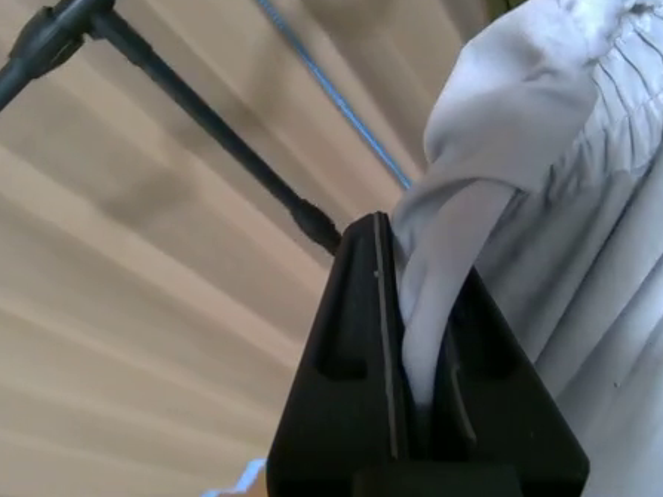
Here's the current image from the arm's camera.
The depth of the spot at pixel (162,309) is 0.848 metres.
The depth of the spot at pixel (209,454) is 1.259 metres.
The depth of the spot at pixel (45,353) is 0.851 metres.
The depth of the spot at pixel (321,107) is 0.656 metres.
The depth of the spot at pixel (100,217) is 0.699 metres.
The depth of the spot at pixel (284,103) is 0.647 metres.
